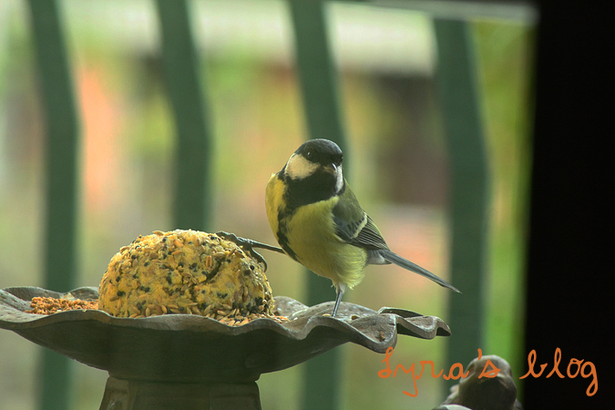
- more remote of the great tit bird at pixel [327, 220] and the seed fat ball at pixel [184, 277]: great tit bird
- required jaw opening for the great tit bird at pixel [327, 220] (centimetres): 5
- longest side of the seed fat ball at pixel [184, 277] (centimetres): 8
